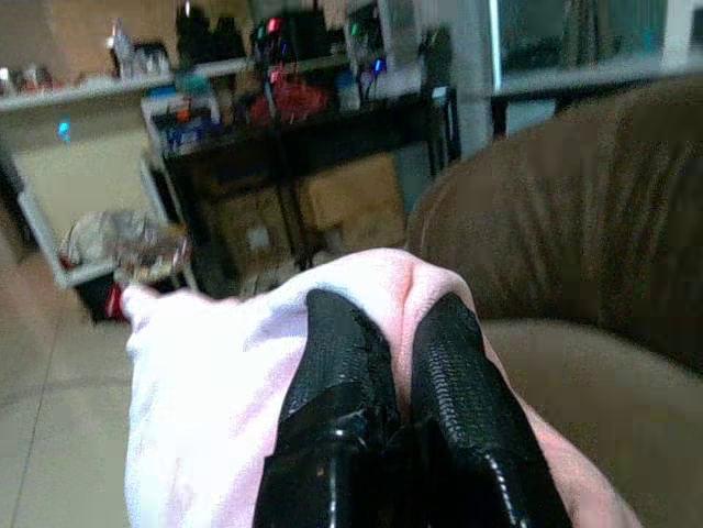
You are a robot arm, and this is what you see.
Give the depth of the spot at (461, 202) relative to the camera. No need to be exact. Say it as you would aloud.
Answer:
seventy-five centimetres
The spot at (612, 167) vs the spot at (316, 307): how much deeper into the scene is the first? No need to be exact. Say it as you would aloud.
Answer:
fifty-six centimetres
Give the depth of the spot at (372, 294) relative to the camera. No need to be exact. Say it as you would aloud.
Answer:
eight centimetres
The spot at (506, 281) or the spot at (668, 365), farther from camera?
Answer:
the spot at (506, 281)
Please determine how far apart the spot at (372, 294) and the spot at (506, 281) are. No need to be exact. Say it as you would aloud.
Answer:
seventy centimetres
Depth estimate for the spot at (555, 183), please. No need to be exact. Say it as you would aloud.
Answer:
sixty-nine centimetres
